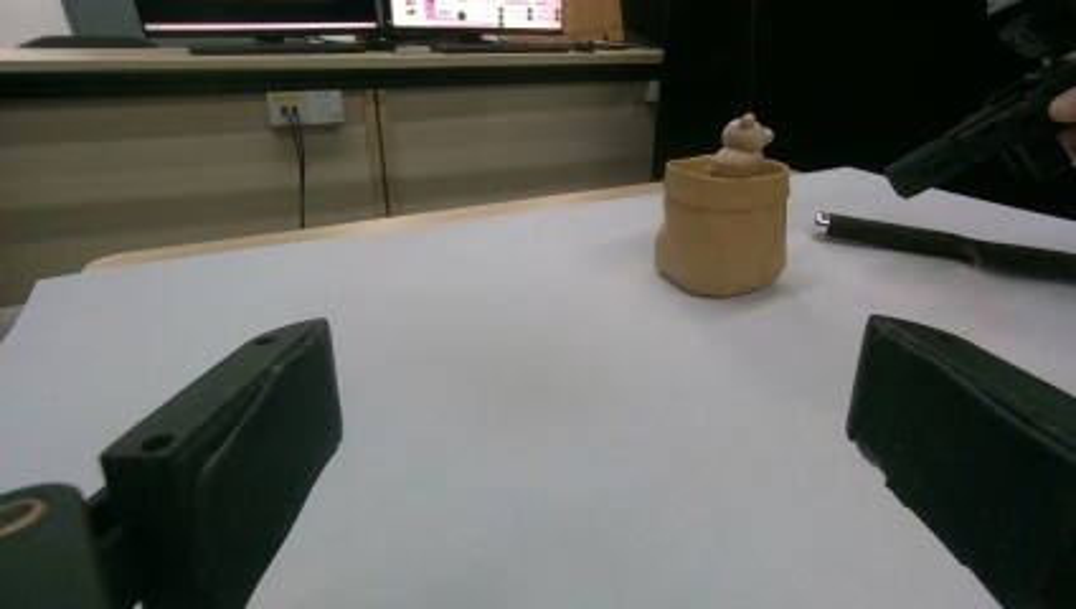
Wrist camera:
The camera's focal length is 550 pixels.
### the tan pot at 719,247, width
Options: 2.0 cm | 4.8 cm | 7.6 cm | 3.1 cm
7.6 cm

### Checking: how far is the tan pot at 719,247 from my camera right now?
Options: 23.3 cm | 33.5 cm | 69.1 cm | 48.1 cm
33.5 cm

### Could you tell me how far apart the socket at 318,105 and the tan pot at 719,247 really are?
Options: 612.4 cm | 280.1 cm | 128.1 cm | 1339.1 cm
128.1 cm

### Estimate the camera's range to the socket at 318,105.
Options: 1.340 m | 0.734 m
1.340 m

